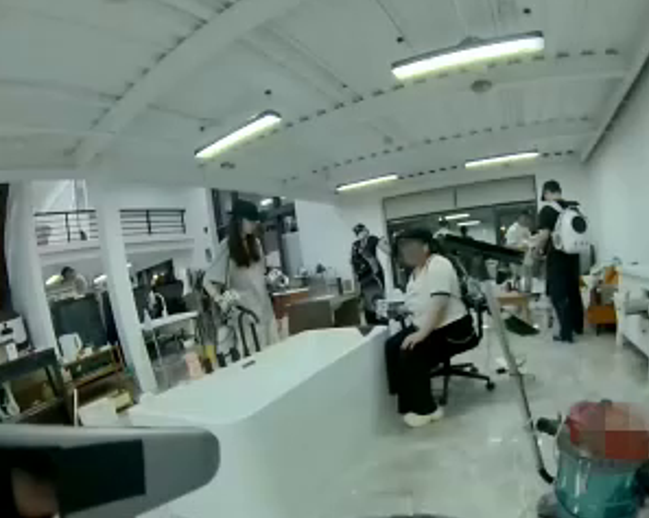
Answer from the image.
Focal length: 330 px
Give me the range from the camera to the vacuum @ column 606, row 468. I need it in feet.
2.0 feet
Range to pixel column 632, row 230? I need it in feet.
9.7 feet
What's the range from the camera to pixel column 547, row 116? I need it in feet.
13.7 feet
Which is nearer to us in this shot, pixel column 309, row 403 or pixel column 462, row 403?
Pixel column 309, row 403
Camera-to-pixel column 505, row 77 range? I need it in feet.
9.8 feet
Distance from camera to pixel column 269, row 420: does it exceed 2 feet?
Yes
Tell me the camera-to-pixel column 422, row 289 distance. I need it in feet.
6.8 feet
